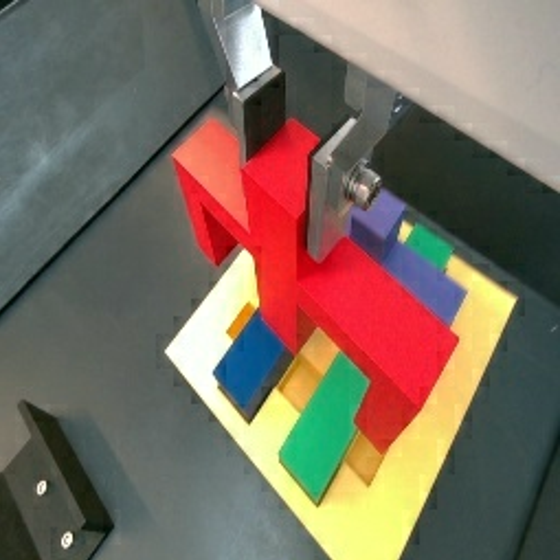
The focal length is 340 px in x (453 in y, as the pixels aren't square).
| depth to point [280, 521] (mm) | 305 |
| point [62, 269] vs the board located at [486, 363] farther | point [62, 269] |
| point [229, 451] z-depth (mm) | 333 |
